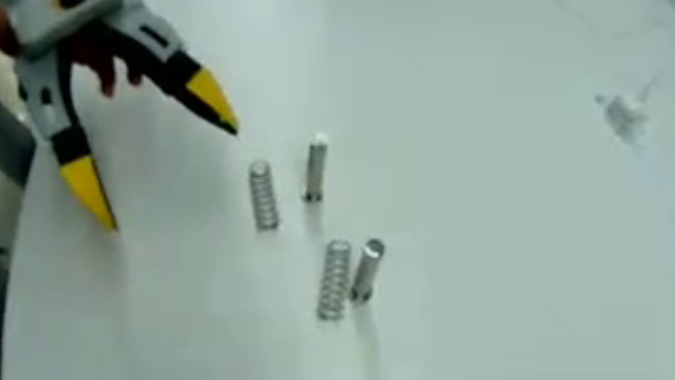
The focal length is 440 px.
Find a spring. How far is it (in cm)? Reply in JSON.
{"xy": [334, 288], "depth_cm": 28.0}
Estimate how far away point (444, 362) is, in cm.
26.8
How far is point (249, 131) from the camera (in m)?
0.343
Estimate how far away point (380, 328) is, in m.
0.273
